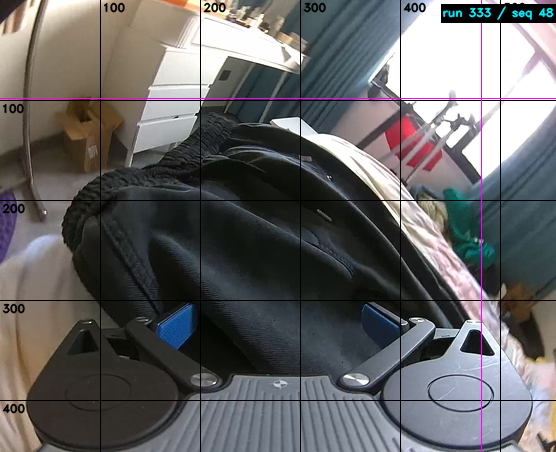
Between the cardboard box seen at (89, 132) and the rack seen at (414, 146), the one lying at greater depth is the rack.
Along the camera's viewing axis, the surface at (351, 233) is 13 inches out.
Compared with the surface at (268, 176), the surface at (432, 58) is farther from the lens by 41 inches.
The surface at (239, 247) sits 8 inches from the camera.
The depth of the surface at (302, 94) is 68 inches.
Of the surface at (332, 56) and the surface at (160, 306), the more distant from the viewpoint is the surface at (332, 56).
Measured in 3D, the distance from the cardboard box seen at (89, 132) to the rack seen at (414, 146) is 64 inches.
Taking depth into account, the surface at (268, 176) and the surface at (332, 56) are 70 inches apart.
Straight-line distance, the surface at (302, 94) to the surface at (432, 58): 43 inches.
